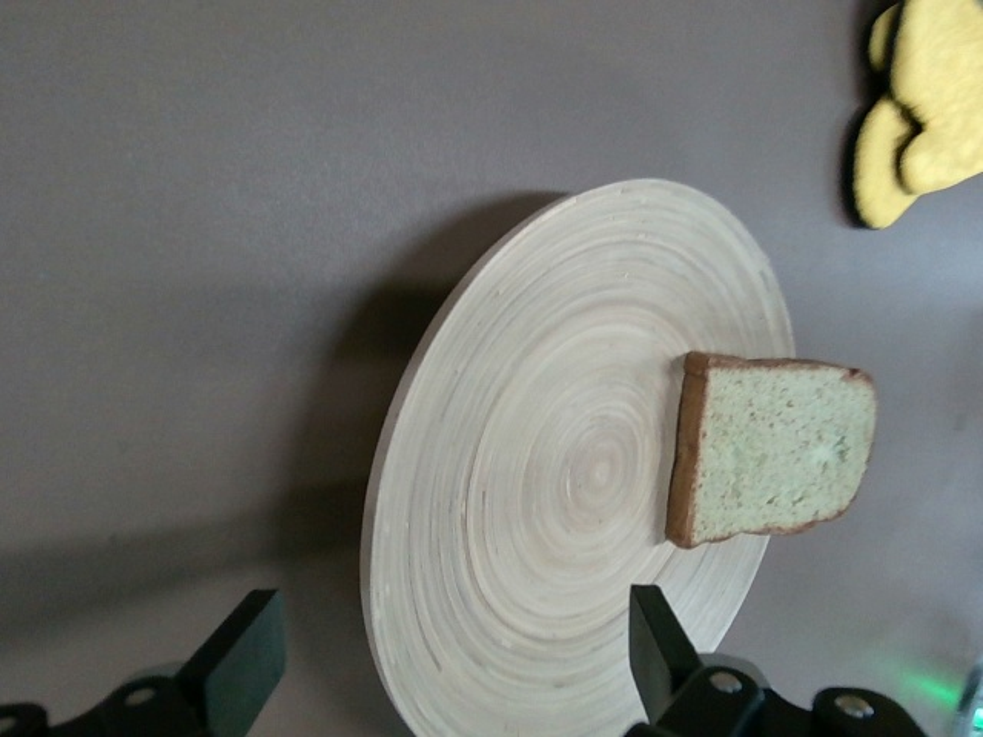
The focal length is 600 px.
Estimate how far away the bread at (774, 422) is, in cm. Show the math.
Actual span ≈ 10.9 cm
Opposite edges: (764, 533), (781, 359)
Apparent span = √((781 − 764)² + (533 − 359)²) = 175 px
Depth = focal length × actual span ÷ apparent span = 600 × 10.9 ÷ 175 = 37.4 cm
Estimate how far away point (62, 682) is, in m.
0.198
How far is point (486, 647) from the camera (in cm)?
28.0
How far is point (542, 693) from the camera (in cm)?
31.1
